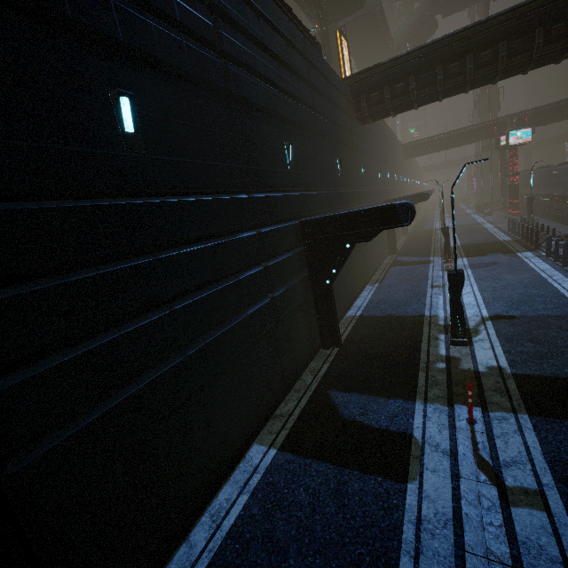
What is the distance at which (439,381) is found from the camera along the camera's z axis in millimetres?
7895

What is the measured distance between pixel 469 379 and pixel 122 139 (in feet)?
31.5

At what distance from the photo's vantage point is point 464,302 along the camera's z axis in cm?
1280

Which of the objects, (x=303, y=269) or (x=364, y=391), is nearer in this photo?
(x=364, y=391)

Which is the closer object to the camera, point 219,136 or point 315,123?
point 219,136

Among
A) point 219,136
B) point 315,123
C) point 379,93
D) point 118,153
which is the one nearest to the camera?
point 118,153

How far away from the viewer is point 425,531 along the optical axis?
4.49 m

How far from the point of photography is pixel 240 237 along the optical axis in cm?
696

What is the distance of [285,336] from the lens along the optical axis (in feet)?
29.6

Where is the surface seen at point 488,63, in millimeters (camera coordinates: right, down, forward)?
(10276, -11078, 14266)

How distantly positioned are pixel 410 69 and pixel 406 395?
16938 millimetres

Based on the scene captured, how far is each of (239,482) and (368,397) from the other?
3895 millimetres

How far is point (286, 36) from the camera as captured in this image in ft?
32.4

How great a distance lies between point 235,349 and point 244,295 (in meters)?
1.31

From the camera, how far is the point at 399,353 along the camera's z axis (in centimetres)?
963

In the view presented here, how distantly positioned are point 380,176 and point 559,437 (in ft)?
77.5

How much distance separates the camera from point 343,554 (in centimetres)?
440

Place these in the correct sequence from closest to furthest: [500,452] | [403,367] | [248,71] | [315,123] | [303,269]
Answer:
[500,452]
[248,71]
[403,367]
[303,269]
[315,123]

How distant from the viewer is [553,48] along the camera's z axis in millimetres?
13328

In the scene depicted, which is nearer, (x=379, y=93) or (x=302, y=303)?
(x=302, y=303)

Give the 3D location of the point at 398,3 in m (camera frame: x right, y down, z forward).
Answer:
(22.27, -54.86, 55.47)

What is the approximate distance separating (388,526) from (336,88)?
1761cm

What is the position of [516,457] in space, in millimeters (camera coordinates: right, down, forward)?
(4383, 3277, 5363)
